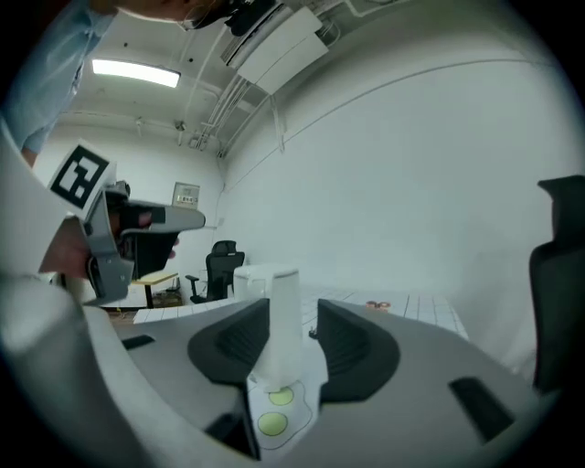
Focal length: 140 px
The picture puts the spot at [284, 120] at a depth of 1.20 m.
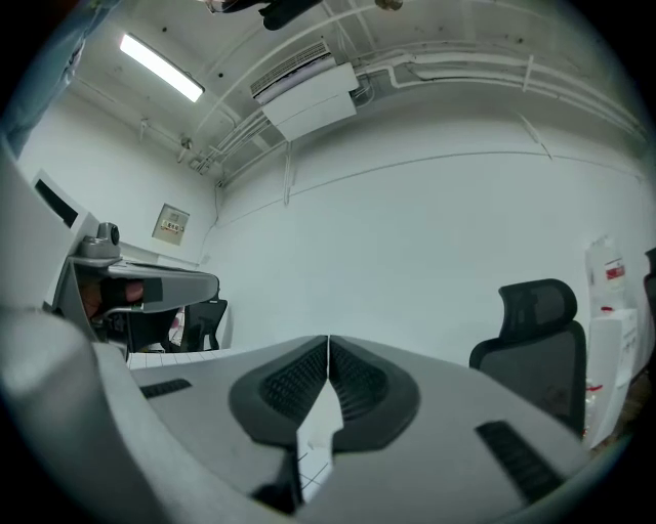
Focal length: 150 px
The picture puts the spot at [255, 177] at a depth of 1.79 m.
